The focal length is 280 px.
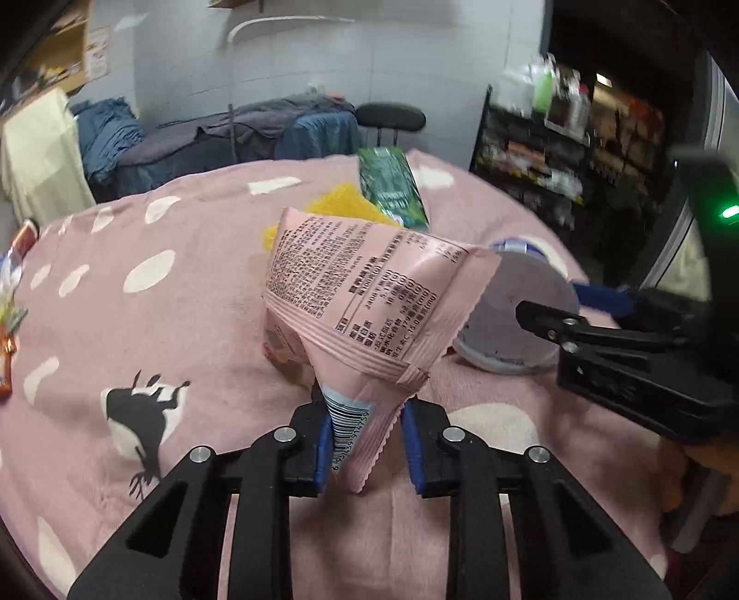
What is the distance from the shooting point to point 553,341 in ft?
0.410

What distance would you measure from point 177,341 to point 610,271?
249.5 centimetres

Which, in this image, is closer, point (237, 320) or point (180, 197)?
point (237, 320)

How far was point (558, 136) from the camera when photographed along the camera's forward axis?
1.868 ft

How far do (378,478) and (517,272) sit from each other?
0.409 feet

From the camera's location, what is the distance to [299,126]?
747 millimetres

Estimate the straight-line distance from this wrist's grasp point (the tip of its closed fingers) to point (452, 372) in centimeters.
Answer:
8.2

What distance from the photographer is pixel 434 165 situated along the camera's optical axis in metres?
0.356

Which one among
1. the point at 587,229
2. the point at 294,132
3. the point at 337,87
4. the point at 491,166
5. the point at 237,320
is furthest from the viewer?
the point at 587,229

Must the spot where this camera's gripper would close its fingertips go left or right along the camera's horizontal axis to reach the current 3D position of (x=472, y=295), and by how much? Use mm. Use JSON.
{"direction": "right", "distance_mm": 32}

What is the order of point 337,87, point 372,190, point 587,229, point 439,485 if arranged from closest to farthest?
point 439,485 → point 372,190 → point 337,87 → point 587,229

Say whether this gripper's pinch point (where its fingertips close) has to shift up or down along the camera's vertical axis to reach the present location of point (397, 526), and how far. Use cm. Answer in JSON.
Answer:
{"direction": "down", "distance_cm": 5.8}

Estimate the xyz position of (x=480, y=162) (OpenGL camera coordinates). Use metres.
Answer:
(0.279, 0.375, -0.614)

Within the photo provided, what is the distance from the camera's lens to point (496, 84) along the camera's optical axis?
836 mm

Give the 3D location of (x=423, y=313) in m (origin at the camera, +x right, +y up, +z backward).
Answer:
(0.016, -0.001, -0.085)

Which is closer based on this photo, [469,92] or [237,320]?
[237,320]

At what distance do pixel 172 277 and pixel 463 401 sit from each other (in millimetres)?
267

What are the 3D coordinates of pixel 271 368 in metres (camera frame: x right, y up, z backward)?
(-0.061, -0.036, -0.166)

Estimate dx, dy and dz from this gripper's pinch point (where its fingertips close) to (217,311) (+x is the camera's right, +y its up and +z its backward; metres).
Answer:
(-0.115, 0.033, -0.061)

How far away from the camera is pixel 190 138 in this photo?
74.2 centimetres

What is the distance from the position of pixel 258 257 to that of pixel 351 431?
0.620 feet

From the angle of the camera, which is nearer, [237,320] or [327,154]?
[237,320]

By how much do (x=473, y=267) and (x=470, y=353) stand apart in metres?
0.104

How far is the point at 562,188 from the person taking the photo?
1.854ft

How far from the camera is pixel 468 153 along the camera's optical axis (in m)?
1.110

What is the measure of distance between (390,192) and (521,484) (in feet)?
0.692

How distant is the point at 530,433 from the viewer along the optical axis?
0.130 meters
